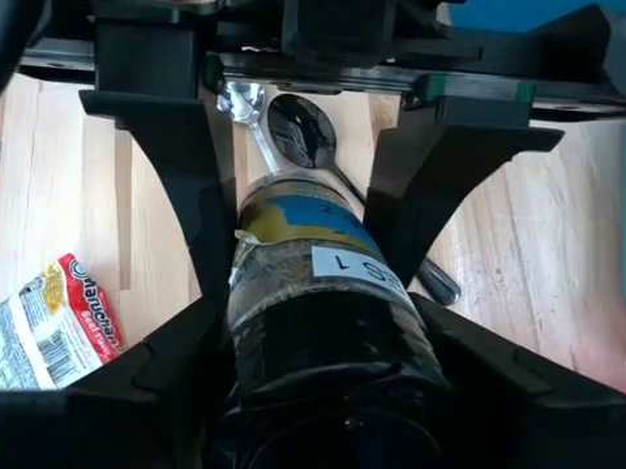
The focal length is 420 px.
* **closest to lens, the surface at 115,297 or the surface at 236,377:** surface at 236,377
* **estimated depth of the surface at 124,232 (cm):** 29.9
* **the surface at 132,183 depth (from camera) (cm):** 30.6
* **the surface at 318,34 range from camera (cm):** 7.6
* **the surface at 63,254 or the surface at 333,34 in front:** surface at 333,34
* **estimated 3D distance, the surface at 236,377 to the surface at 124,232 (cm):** 26.7
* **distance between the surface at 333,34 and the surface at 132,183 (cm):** 26.8
